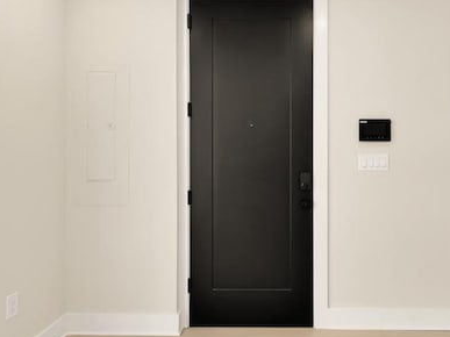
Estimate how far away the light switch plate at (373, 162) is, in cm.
340.4
